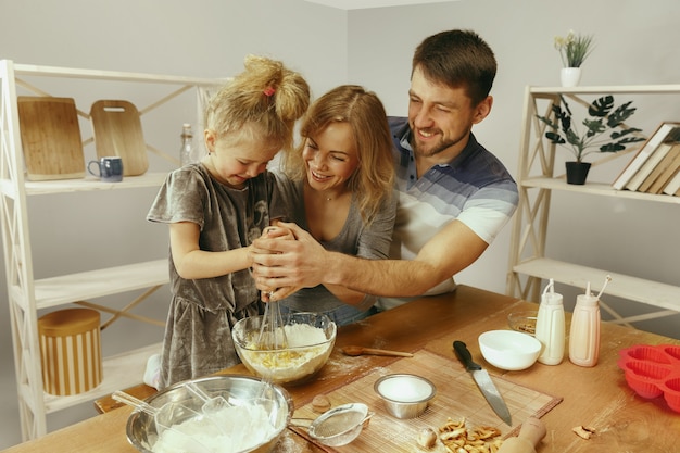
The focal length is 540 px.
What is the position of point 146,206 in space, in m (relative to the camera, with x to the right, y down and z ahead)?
(-0.93, -0.09, 2.62)

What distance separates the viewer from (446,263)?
1535 mm

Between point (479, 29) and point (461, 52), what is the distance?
149cm

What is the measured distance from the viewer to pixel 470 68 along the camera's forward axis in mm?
1643

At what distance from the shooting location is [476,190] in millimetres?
1739

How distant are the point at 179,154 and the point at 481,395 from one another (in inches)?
78.6

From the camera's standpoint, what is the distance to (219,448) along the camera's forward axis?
85 cm

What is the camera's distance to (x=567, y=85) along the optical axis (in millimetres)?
2457

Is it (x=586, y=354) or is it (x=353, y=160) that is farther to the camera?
(x=353, y=160)

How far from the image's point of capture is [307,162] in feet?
4.93

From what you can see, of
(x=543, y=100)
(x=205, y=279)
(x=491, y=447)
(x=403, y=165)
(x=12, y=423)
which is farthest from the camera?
(x=543, y=100)

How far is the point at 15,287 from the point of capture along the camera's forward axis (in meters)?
2.07

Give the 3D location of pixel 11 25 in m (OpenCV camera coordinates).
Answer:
(-1.27, -0.77, 2.09)

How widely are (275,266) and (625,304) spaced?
2.16m

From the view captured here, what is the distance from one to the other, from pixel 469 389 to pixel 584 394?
0.24 m

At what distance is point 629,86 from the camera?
2.22 metres

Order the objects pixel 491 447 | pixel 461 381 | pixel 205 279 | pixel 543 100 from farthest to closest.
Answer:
1. pixel 543 100
2. pixel 205 279
3. pixel 461 381
4. pixel 491 447

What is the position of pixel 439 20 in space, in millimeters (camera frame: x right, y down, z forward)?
(572, -1187, 3123)

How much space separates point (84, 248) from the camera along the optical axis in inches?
96.7

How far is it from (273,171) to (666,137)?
1692 mm

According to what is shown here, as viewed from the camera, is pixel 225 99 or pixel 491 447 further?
pixel 225 99

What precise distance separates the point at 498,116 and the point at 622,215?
0.83 metres
